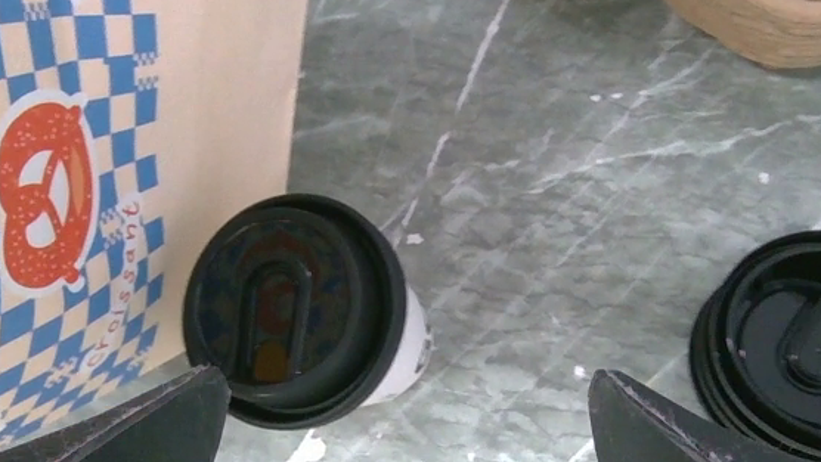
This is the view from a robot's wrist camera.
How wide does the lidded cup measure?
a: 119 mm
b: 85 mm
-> b
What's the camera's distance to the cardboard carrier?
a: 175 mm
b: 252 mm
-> b
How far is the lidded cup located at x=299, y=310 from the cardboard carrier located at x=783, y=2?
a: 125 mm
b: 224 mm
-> b
